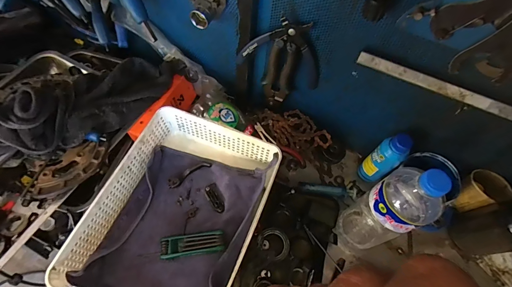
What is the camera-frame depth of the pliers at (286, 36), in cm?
49.1
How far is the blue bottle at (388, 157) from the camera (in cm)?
55.8
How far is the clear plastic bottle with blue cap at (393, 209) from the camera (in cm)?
44.7
